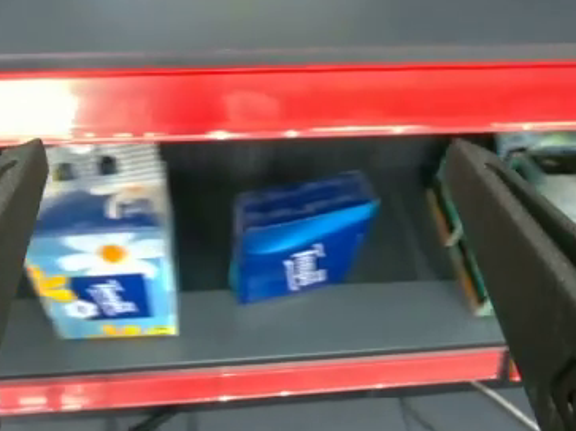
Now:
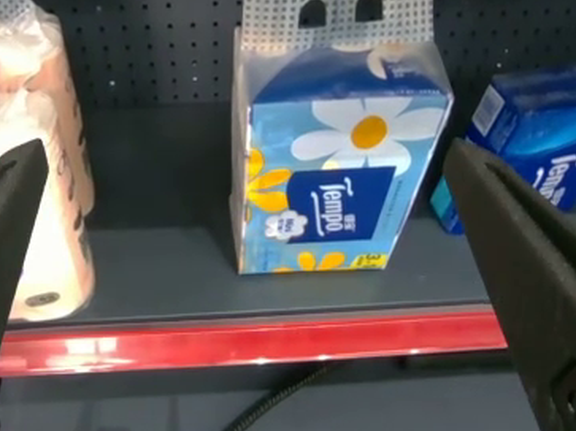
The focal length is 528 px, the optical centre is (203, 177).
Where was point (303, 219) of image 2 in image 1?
[91, 305]
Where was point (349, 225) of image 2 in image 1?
[131, 308]
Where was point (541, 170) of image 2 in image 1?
[288, 261]
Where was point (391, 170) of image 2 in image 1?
[140, 275]
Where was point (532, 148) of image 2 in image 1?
[269, 248]
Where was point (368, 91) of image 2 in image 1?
[102, 228]
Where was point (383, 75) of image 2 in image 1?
[115, 215]
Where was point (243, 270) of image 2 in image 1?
[62, 336]
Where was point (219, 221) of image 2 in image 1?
hidden
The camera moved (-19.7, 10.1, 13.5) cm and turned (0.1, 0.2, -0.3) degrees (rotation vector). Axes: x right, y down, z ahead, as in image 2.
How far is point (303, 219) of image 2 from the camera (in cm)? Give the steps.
In image 1: (91, 305)
Lens distortion: small
With the camera's turn undone = (91, 305) rotated by (-0.1, -0.2, 0.3) degrees = (88, 305)
Shift in x = 88 - 303 = -215 px
Pixels from centre = 88 - 203 = -115 px
Depth = (focal length × move right - pixels from centre × move ahead) / shift = (528 × (-19.7) - (-115) × 13.5) / (-215) = (-10401.6 - (-1552.5)) / (-215) = -8849.1 / (-215) = 41.2 cm
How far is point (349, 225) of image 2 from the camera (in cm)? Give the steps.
In image 1: (131, 308)
Lens distortion: small
With the camera's turn undone = (131, 308) rotated by (-0.1, -0.2, 0.3) degrees = (128, 309)
Shift in x = 128 - 349 = -221 px
Pixels from centre = 128 - 203 = -75 px
Depth = (focal length × move right - pixels from centre × move ahead) / shift = (528 × (-19.7) - (-75) × 13.5) / (-221) = (-10401.6 - (-1012.5)) / (-221) = -9389.1 / (-221) = 42.5 cm
